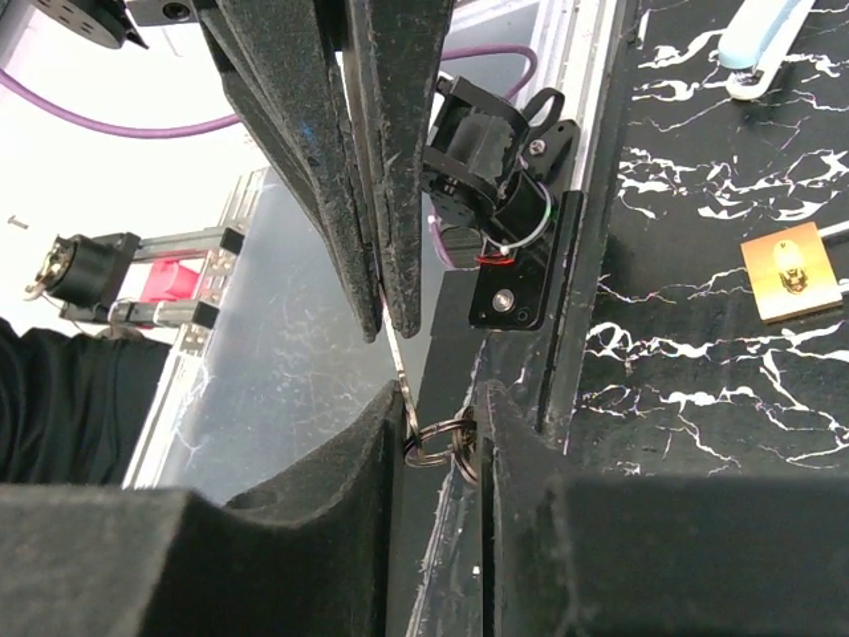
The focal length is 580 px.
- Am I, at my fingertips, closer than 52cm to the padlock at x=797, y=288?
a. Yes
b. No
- a
